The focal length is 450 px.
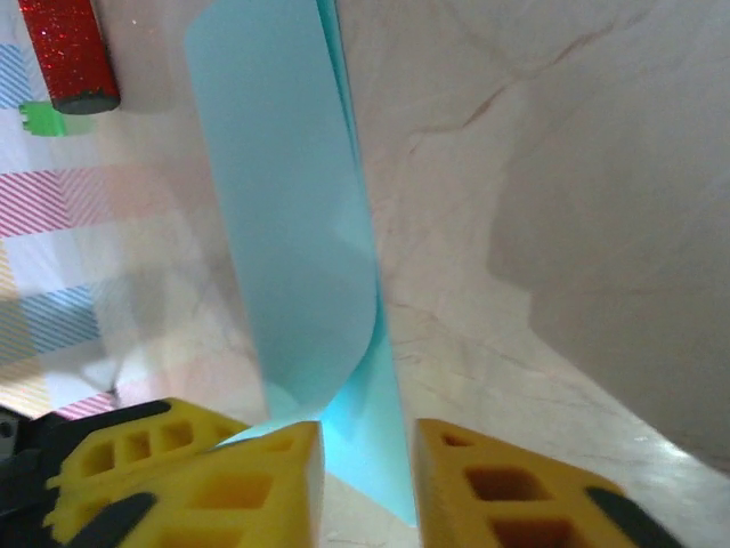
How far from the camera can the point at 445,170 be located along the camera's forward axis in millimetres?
113

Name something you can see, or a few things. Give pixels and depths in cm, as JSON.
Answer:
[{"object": "green block", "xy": [45, 120], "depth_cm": 45.5}, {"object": "red glittery tube", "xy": [69, 51], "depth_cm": 27.4}]

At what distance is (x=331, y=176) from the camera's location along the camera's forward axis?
0.15m

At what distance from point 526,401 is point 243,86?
15.2cm

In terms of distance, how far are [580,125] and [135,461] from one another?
0.15 m

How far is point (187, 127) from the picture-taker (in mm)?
226

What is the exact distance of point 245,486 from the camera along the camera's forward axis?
72 millimetres

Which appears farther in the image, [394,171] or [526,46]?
[394,171]

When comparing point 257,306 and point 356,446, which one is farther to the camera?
point 257,306

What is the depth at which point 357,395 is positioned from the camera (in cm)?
16.7

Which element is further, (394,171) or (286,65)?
(286,65)

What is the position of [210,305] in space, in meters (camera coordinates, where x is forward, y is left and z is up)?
(0.263, 0.088, -0.017)

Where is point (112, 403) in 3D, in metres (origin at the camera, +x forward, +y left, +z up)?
(0.706, 0.393, -0.203)

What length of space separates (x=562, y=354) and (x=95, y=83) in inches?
12.34

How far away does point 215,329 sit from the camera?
0.872 feet

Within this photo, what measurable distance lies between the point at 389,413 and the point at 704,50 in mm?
127

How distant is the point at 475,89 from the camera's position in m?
0.10

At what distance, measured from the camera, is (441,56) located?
0.346ft
